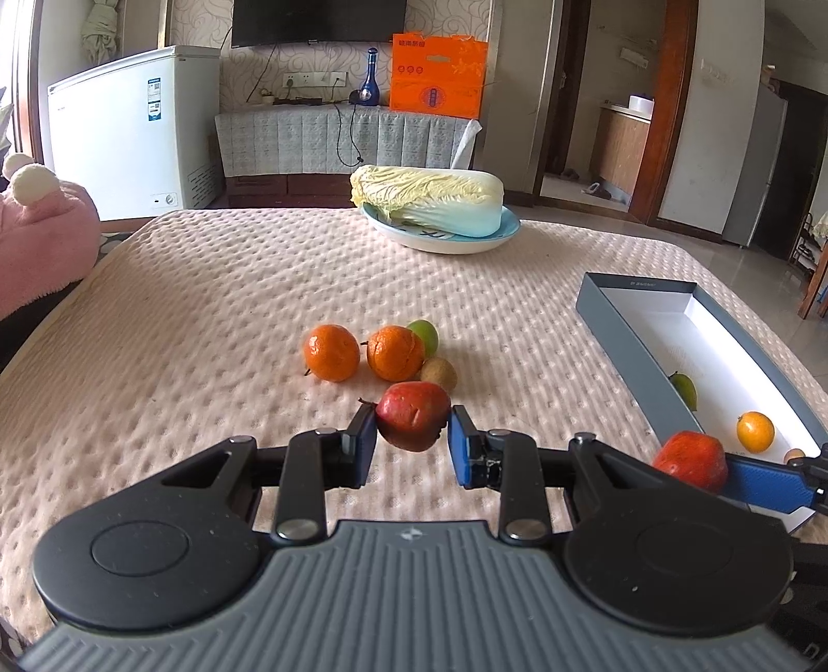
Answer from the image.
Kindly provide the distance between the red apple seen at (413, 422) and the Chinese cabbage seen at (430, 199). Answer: 35.7 centimeters
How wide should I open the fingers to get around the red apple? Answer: 2.6 centimeters
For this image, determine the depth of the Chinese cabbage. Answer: 44.5 centimeters
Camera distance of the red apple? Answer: 13.9 centimeters
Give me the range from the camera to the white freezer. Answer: 119.9 centimeters
